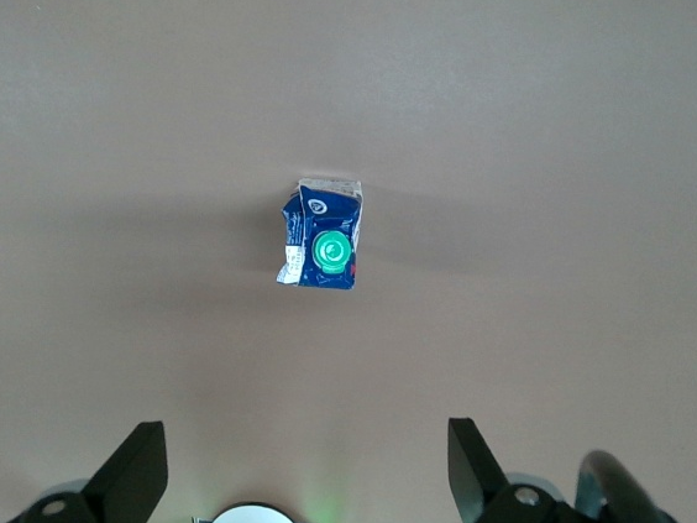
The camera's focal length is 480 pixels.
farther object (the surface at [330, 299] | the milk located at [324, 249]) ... The surface at [330, 299].
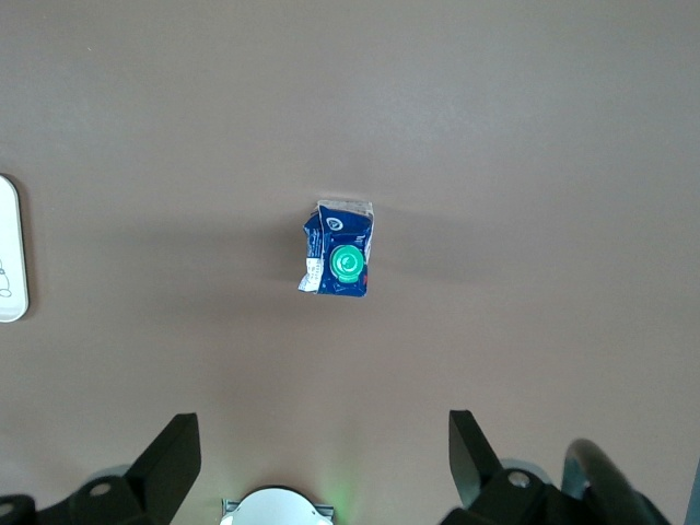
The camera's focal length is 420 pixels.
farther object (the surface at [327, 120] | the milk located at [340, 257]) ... The surface at [327, 120].
